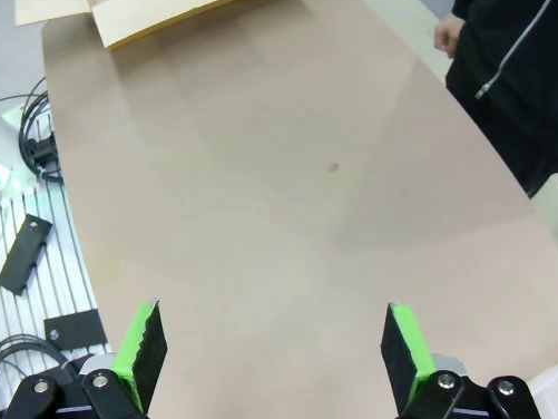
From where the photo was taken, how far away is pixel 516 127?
60.2 centimetres

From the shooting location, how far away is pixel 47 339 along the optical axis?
56.7 cm

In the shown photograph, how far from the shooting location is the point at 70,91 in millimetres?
608

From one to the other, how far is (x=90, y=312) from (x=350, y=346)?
41.9 cm

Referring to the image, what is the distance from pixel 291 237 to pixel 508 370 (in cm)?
33.1

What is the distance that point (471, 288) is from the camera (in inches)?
18.37

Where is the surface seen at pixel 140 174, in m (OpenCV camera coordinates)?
(-0.193, -0.049, 0.539)

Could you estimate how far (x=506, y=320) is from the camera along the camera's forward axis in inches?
17.63

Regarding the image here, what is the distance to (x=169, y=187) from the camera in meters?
0.530

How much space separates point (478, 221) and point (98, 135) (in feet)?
1.861

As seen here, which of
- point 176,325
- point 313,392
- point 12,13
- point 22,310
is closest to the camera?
point 313,392

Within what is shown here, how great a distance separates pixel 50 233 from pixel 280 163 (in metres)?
0.453

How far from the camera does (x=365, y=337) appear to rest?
449mm

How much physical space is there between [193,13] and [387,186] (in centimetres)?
46.7

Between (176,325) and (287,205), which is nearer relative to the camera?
(176,325)

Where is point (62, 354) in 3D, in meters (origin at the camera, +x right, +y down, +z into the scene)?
(-0.341, 0.236, 0.550)

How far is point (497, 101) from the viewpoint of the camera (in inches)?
23.97

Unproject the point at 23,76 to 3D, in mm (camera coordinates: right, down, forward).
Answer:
(-1381, -722, 1797)

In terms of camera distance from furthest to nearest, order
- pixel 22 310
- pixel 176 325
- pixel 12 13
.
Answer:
1. pixel 12 13
2. pixel 22 310
3. pixel 176 325

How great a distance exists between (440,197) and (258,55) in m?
0.360

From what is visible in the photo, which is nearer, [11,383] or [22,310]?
[11,383]

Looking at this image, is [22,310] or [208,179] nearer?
[208,179]

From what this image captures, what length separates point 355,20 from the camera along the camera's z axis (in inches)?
25.78
